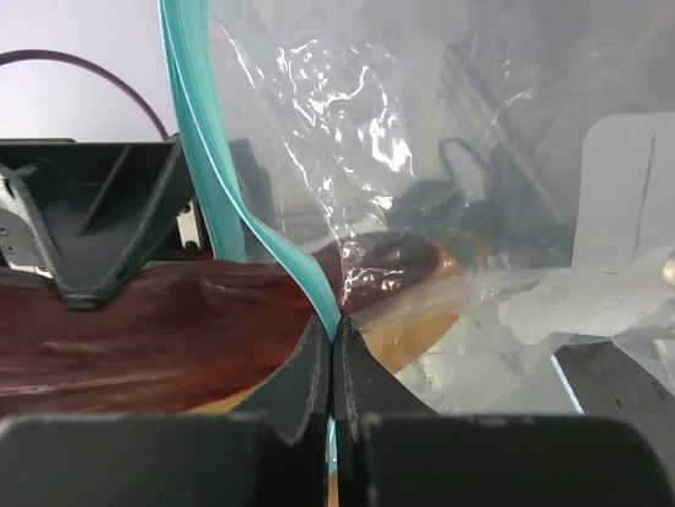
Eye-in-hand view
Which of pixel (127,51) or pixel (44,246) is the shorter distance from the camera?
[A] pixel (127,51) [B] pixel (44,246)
B
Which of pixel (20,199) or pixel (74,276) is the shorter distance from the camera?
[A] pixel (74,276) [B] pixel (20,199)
A
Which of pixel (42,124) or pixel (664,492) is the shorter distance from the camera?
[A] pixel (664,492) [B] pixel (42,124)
A
